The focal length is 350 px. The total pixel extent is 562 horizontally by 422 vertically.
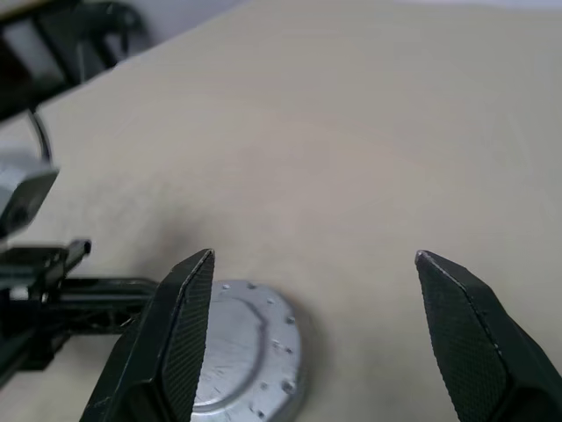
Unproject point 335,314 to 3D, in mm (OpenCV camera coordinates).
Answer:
(33, 58, 192)

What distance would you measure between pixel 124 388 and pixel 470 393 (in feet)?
0.228

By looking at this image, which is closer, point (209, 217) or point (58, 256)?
point (58, 256)

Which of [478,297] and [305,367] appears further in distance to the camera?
[305,367]

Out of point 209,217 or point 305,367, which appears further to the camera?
point 209,217

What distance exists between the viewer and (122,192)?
1.088 feet

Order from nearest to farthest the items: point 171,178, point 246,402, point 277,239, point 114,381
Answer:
point 114,381 → point 246,402 → point 277,239 → point 171,178

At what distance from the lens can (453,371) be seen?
3.16 inches

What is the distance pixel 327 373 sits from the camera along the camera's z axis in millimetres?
172

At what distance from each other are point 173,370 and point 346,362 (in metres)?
0.127

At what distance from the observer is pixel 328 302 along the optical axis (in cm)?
19.8

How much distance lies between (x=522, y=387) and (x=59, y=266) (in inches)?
7.94

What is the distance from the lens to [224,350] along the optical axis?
174mm

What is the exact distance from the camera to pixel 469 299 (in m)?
0.075

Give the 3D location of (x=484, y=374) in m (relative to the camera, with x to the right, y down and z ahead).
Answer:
(0.041, 0.033, 0.068)

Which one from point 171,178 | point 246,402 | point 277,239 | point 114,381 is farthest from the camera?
point 171,178

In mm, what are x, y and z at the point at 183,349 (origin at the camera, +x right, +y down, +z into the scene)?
(-19, 29, 72)

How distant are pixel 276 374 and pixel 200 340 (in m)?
0.093

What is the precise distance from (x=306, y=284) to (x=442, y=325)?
0.415ft

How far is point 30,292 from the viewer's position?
0.551 ft

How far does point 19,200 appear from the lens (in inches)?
6.53

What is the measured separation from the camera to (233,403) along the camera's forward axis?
0.162 m
